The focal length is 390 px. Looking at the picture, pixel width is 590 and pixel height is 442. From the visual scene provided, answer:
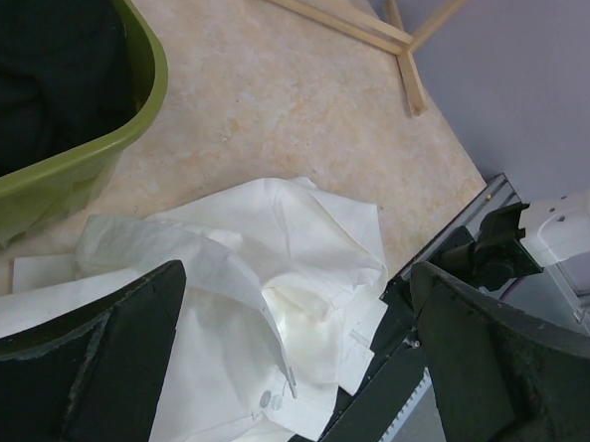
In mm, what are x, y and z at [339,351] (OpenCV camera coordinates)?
(45, 130, 386)

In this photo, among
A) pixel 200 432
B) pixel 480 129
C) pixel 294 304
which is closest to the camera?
pixel 200 432

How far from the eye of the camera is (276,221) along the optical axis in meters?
0.435

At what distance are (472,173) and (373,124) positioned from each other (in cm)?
23.7

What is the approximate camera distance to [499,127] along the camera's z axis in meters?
0.731

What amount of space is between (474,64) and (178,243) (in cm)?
68.3

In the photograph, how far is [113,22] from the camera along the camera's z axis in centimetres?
25.6

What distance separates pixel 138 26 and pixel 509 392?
0.288 metres

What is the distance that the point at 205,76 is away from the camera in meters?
0.483

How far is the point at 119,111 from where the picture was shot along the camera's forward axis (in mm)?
262

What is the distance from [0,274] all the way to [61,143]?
156mm

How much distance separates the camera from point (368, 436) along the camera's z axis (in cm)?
42.5

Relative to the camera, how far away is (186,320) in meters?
0.241

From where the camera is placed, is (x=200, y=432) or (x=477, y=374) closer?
(x=477, y=374)

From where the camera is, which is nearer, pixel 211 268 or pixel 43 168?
pixel 43 168

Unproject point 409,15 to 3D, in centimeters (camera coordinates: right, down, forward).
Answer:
(22.3, -40.2, 75.3)

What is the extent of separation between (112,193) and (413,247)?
0.406 meters

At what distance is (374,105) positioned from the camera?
637 mm

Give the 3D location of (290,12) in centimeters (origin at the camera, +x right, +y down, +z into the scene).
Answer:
(-0.8, -32.9, 60.8)

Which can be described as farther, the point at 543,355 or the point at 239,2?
the point at 239,2

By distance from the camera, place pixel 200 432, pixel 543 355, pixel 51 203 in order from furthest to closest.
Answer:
1. pixel 51 203
2. pixel 200 432
3. pixel 543 355

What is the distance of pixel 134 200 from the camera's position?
0.388 metres

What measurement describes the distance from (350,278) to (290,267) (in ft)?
0.234
